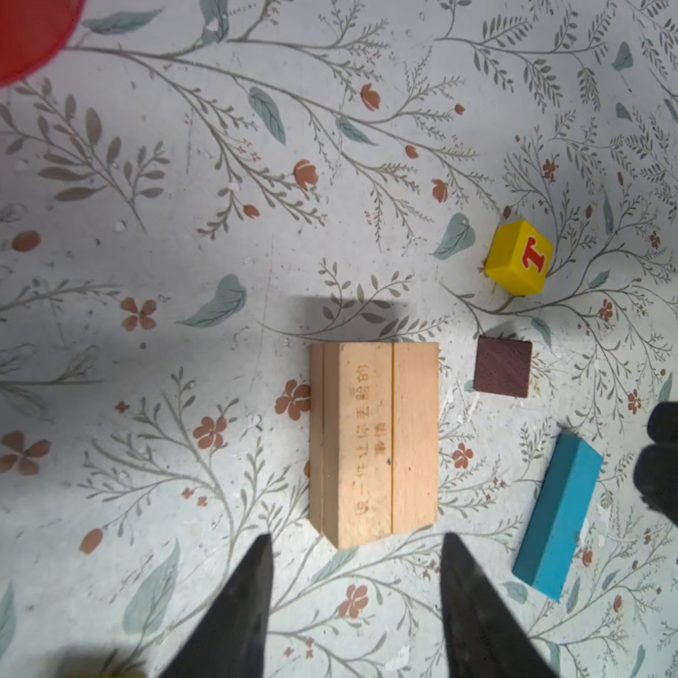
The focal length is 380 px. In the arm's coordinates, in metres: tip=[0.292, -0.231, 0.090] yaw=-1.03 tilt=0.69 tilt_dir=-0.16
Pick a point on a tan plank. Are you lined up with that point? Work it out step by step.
Tan plank: at (413, 356)
Where the gripper would land if lowered straight down: (266, 475)
Offset right in the picture ≈ 0.055 m
Offset up in the picture ≈ 0.046 m
Picture right, in the arm's axes = (cos(yaw), sin(yaw)) = (cos(-1.03), sin(-1.03)) = (0.515, -0.857)
Picture up, in the arm's axes = (-sin(yaw), cos(yaw)) = (0.857, 0.515)
Move = offset right × picture right + offset up × picture up = 0.055 × (0.515, -0.857) + 0.046 × (0.857, 0.515) = (0.068, -0.023) m
New position = tip + move = (0.292, -0.231) + (0.068, -0.023) = (0.360, -0.254) m
Distance to move = √(0.068² + (-0.023)²) = 0.072 m
Lined up (within 0.02 m)? 0.072 ≥ 0.02, so no
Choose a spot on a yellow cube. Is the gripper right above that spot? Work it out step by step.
Yellow cube: at (519, 260)
Where the gripper would land if lowered straight down: (266, 475)
Offset right in the picture ≈ 0.132 m
Offset up in the picture ≈ 0.096 m
Picture right, in the arm's axes = (cos(yaw), sin(yaw)) = (cos(-1.03), sin(-1.03)) = (0.515, -0.857)
Picture up, in the arm's axes = (-sin(yaw), cos(yaw)) = (0.857, 0.515)
Move = offset right × picture right + offset up × picture up = 0.132 × (0.515, -0.857) + 0.096 × (0.857, 0.515) = (0.150, -0.064) m
New position = tip + move = (0.292, -0.231) + (0.150, -0.064) = (0.442, -0.295) m
Distance to move = √(0.150² + (-0.064)²) = 0.163 m
Lined up (within 0.02 m)? 0.163 ≥ 0.02, so no
